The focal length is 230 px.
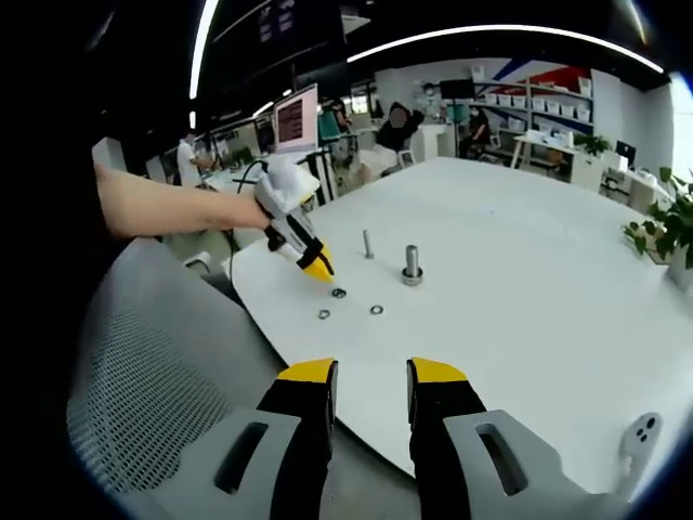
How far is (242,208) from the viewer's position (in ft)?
0.956

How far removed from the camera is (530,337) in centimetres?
24.6

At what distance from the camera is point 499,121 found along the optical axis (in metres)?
3.869

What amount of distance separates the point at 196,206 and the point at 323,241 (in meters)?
0.329

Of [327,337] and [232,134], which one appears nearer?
[327,337]

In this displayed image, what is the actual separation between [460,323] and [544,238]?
1.137 ft

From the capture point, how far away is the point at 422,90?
4116 mm

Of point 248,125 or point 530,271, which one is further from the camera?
point 248,125

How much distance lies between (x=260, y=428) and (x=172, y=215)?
32.0cm

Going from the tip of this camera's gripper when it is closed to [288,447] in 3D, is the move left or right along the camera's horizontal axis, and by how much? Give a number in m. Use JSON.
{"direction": "left", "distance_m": 0.031}

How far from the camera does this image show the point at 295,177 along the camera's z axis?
0.283 m

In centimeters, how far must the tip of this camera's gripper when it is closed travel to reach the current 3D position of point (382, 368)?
16.0

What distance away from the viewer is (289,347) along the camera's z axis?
312mm

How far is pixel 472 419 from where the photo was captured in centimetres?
5.4

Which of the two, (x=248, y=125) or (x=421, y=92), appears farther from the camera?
(x=421, y=92)

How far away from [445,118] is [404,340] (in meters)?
5.233

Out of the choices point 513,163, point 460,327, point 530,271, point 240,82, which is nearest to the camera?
point 460,327

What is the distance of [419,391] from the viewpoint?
0.076 meters

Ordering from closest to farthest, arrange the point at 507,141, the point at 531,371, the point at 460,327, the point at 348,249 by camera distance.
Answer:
the point at 531,371
the point at 460,327
the point at 348,249
the point at 507,141

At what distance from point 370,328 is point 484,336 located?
0.164 meters

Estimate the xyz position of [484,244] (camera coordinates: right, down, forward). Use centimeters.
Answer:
(26.3, -3.3, 43.9)

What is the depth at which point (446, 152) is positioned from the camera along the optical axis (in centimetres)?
382.7

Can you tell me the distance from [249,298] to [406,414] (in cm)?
35.7

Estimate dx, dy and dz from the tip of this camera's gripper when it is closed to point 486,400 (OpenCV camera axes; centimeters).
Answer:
(13.3, 10.6, 7.1)

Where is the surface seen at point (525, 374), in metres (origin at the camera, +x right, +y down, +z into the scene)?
(0.206, 0.144, 0.206)

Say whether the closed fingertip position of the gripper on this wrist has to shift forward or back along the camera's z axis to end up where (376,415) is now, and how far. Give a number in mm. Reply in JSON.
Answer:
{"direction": "forward", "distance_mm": 86}

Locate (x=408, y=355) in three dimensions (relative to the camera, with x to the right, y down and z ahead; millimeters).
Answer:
(61, 124, 274)
